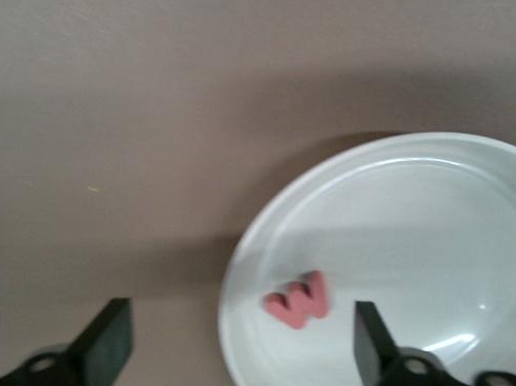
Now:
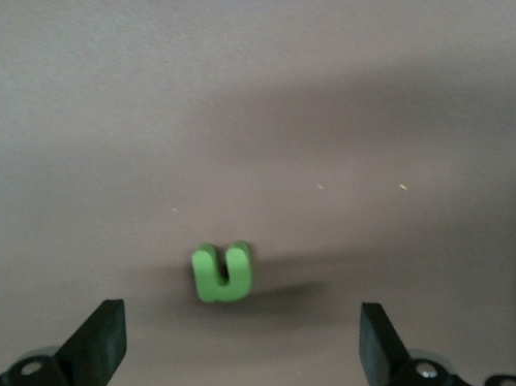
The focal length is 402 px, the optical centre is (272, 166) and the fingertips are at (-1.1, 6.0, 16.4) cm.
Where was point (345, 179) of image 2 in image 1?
[46, 177]
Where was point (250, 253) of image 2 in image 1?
out of view
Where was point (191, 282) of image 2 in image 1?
out of view
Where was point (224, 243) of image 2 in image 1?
out of view
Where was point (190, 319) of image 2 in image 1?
out of view
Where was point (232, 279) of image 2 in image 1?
out of view
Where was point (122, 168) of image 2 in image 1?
out of view
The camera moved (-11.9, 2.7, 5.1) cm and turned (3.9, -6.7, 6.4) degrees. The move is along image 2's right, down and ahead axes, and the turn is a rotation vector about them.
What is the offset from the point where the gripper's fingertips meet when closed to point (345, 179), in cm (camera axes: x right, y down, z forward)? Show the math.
In image 1: (46, 177)
Lens distortion: small
Without the rotation = (46, 177) rotated by (-3.9, 6.7, -6.4) degrees = (107, 224)
Disparity in x = 107 - 345 = -238 px
Pixels from centre = 107 - 272 = -165 px
Depth = (focal length * move right - pixels from centre * move ahead) / disparity = (402 * (-11.9) - (-165) * 5.1) / (-238) = (-4783.8 - (-841.5)) / (-238) = -3942.3 / (-238) = 16.6 cm
Right of the camera = (x - centre x) * depth / focal length = (345 - 272) * 16.6 / 402 = 3.0 cm
Down from the camera = (y - centre y) * depth / focal length = (179 - 166) * 16.6 / 402 = 0.5 cm
Offset = (right, down, depth) - fingertips = (3.0, 0.5, 16.6) - (-1.1, 6.0, 16.4) = (4.1, -5.5, 0.2) cm
If I closed now, would that point be between the fingertips? no
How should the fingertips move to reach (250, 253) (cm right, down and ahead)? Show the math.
In image 1: out of view, so can't triangulate
Depth: about 17.3 cm
Right of the camera = (x - centre x) * depth / focal length = (250 - 272) * 17.3 / 402 = -0.9 cm
Down from the camera = (y - centre y) * depth / focal length = (253 - 166) * 17.3 / 402 = 3.7 cm
Offset = (right, down, depth) - fingertips = (-0.9, 3.7, 17.3) - (-1.1, 6.0, 16.4) = (0.2, -2.3, 0.9) cm
If I closed now, would that point be between the fingertips? no
